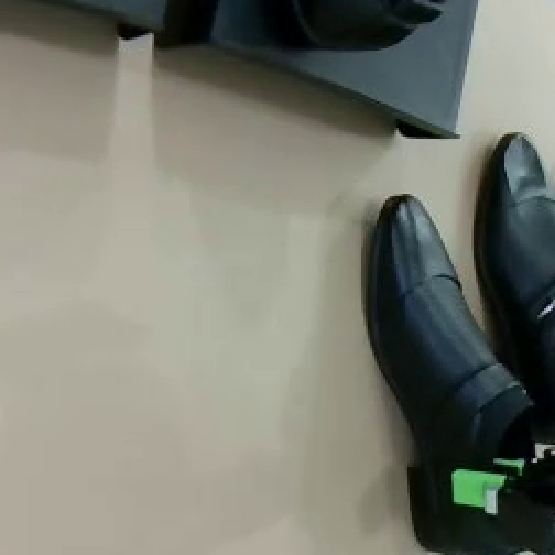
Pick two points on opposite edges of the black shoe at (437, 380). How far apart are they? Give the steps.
Actual size ≈ 7.9 cm
Edges: (393, 391), (503, 365)
Size in pixels = √((503 − 393)² + (391 − 365)²) = 113 px
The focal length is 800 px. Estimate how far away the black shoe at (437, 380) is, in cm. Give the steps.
Depth = focal length × actual size / size in pixels = 800 × 7.9 / 113 = 55.9 cm
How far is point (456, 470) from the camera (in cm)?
54.5
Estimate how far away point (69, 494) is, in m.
0.425
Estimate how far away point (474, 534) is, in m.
0.551
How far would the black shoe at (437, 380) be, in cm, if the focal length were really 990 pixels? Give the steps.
Depth = focal length × actual size / size in pixels = 990 × 7.9 / 113 = 69.2 cm
